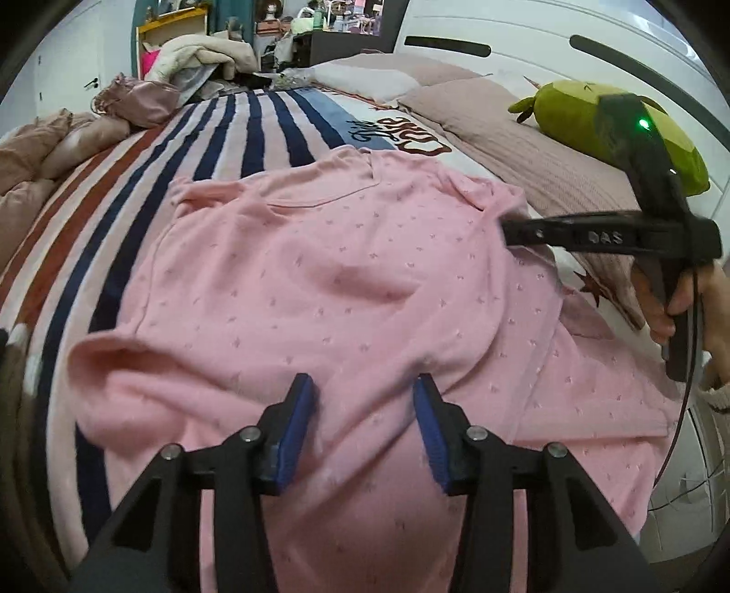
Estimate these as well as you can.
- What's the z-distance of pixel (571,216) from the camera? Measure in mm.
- About 131 mm.
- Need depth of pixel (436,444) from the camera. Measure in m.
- About 0.079 m.
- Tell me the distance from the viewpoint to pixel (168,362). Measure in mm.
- About 118 mm.
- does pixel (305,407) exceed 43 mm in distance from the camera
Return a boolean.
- True
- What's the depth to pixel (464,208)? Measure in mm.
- About 266 mm.
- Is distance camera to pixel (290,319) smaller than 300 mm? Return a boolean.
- True
